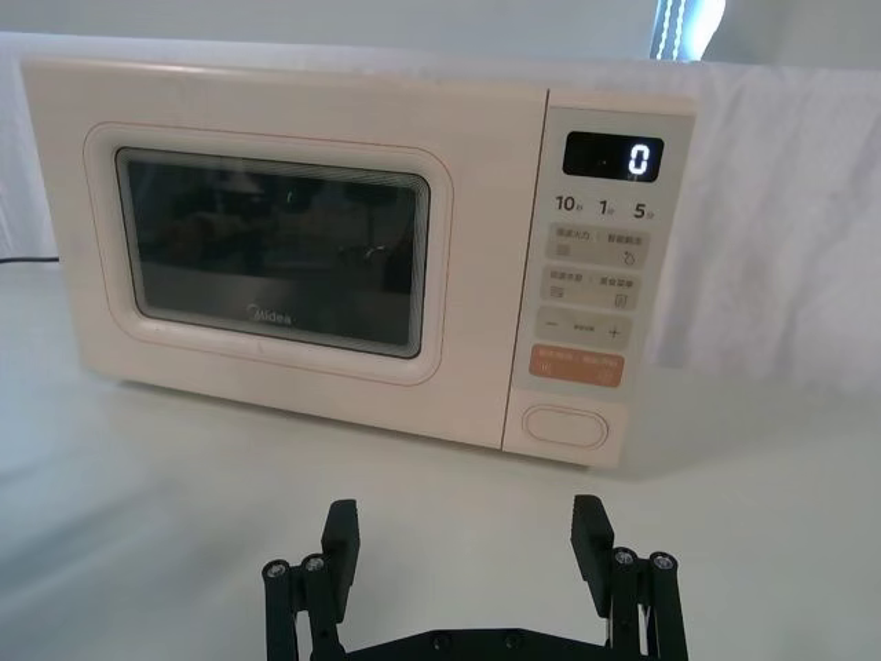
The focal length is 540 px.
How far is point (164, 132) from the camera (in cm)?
35.0
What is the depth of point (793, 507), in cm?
37.3
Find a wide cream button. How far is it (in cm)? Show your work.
Position in the image: (565, 426)
Opposite edges: (522, 420), (609, 433)
Size in pixels = √((609 - 522)² + (433 - 420)²) = 88 px
Real size ≈ 5.9 cm
Distance = focal length · real size / size in pixels = 540 · 5.9 / 88 = 36.2 cm
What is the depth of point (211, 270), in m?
0.389
